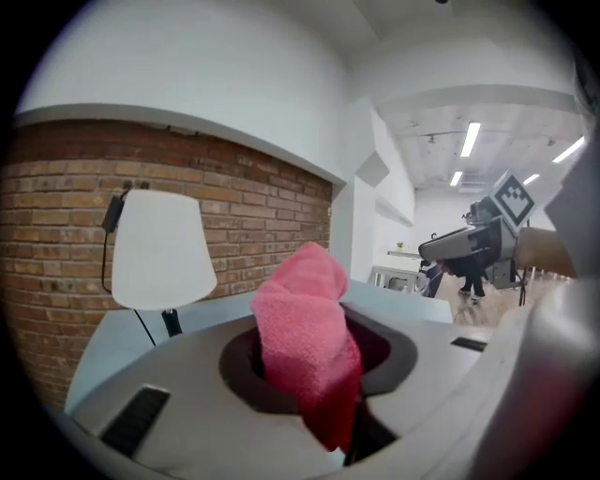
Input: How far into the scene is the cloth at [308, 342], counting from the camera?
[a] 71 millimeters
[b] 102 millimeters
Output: a
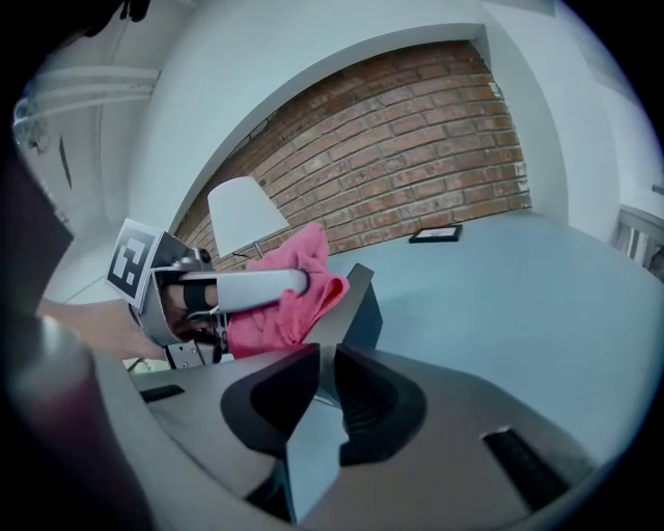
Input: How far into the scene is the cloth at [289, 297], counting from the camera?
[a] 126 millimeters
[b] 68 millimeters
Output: a
